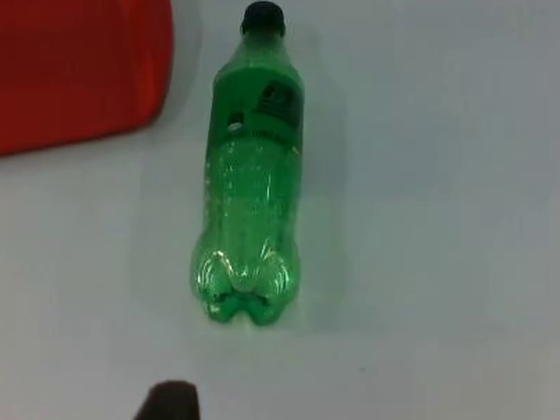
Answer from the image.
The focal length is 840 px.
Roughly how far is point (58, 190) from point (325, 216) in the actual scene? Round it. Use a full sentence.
Measured in 3D, the distance from point (58, 190) to point (325, 216) is 0.18 m.
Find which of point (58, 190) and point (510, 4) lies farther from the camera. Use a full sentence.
Of point (58, 190) and point (510, 4), the one with the larger depth is point (510, 4).
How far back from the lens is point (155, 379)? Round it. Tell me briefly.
The camera is separated from point (155, 379) by 0.48 m.
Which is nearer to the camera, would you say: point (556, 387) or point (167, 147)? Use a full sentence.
In this photo, of point (556, 387) and point (167, 147), the one closer to the camera is point (556, 387).
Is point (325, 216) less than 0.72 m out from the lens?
yes
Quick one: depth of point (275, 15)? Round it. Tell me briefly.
The z-distance from the camera to point (275, 15) is 0.60 m.
